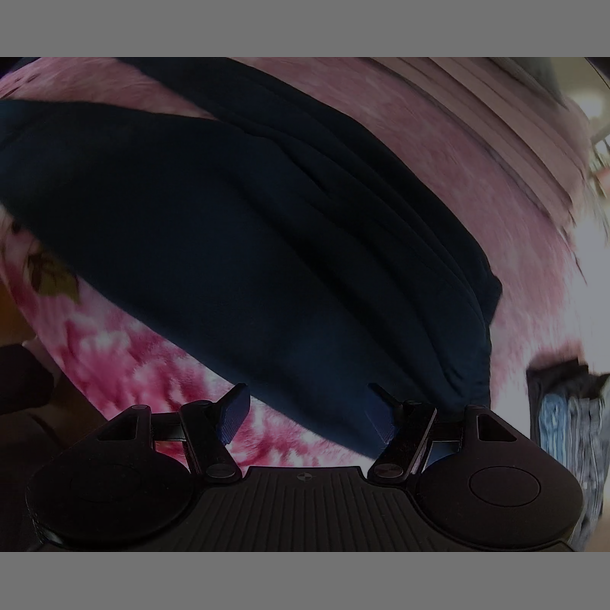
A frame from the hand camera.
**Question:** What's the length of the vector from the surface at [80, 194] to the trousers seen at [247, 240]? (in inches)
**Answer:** My estimate is 7.1in.

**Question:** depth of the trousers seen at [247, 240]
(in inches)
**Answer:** Around 8.7in.

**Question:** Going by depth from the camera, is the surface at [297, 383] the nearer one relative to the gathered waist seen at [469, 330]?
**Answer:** yep

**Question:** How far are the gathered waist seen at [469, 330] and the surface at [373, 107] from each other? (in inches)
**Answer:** Roughly 15.8in in a straight line.

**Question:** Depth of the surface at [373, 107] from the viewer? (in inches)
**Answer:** It's 14.7in away.

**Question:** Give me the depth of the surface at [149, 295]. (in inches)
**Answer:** I'd estimate 7.8in.

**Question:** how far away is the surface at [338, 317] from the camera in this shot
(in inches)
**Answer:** That's 8.9in.

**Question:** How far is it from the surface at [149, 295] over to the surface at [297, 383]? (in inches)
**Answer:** That's roughly 5.3in.

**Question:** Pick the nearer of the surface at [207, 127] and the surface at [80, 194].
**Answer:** That would be the surface at [80, 194].

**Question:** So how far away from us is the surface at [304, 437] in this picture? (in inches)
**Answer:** About 8.6in from the camera.

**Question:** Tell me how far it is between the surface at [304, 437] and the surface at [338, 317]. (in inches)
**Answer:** My estimate is 4.0in.

